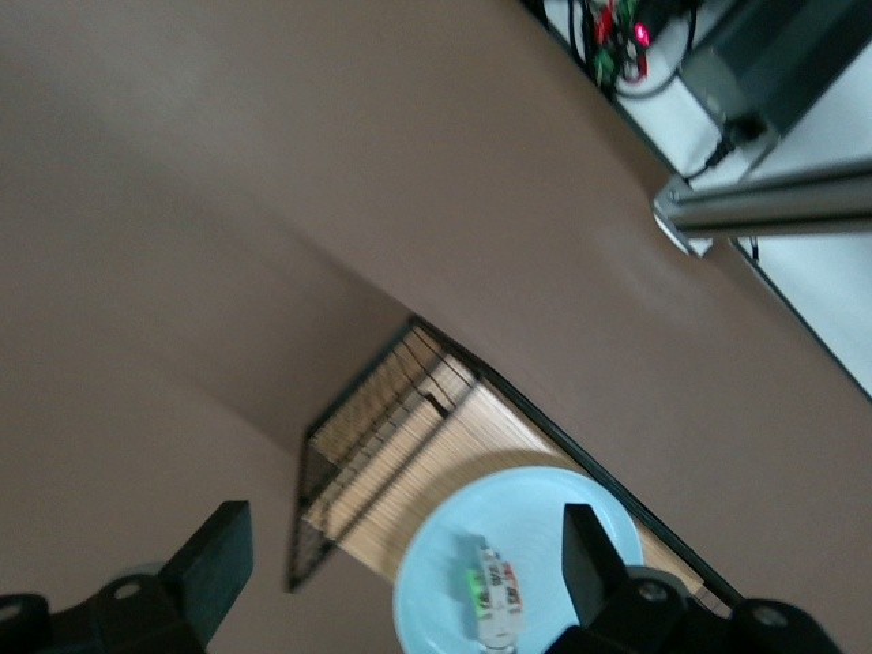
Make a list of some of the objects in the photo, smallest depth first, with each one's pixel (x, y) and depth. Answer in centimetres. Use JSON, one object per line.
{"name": "black wire rack", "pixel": [384, 418], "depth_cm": 35.8}
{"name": "light blue plate", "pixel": [518, 512], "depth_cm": 37.7}

